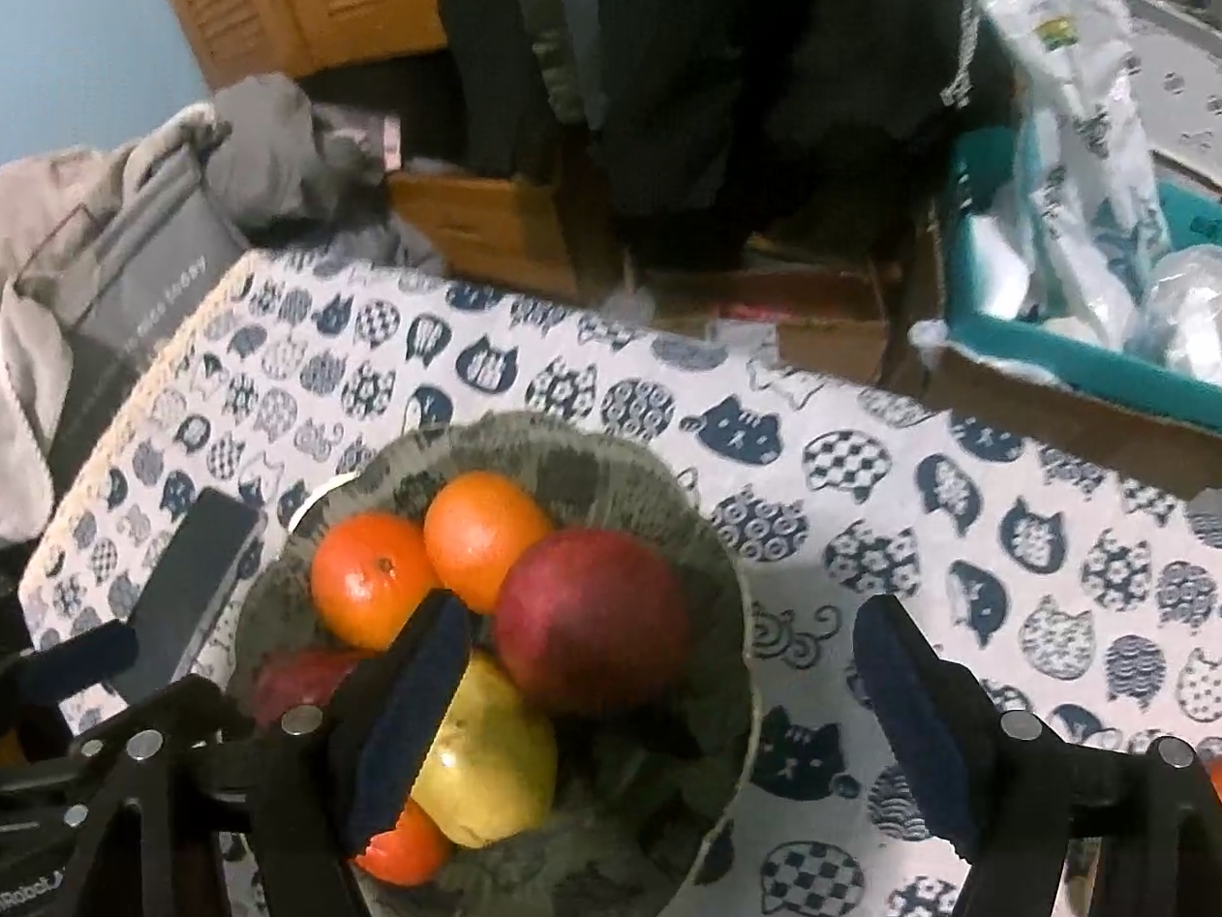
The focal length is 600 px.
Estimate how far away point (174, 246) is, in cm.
40.0
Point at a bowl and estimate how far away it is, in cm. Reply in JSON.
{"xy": [552, 898], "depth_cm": 18.2}
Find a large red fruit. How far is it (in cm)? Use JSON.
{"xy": [590, 609], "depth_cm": 18.0}
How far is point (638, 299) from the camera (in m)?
0.823
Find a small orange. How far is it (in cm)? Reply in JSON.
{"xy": [370, 574], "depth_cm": 22.4}
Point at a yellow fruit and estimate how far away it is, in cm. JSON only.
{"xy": [488, 771], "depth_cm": 17.0}
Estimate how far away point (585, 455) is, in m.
0.281
